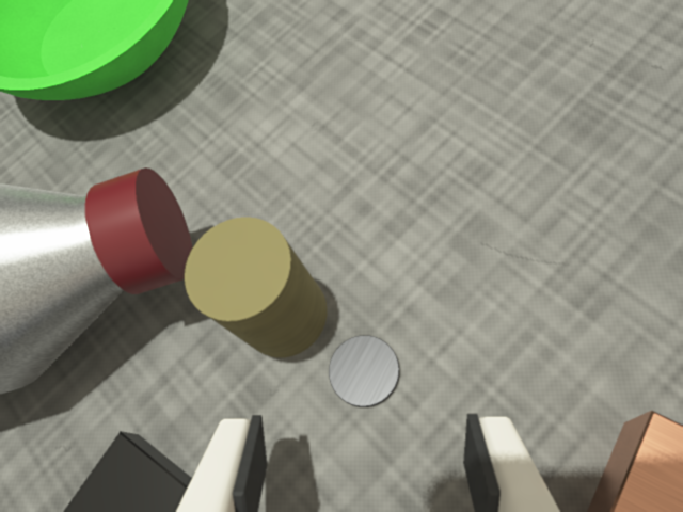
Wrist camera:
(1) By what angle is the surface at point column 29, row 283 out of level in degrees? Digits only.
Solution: 49
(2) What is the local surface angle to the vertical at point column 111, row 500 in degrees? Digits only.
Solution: 90
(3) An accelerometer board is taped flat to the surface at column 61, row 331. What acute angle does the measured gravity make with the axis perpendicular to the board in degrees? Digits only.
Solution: 86
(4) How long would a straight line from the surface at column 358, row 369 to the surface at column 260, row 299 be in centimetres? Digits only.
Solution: 3.9
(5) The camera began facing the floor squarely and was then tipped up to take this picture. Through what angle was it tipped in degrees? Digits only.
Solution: 26
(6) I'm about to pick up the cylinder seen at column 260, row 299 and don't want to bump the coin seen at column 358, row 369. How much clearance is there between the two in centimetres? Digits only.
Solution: 0.7
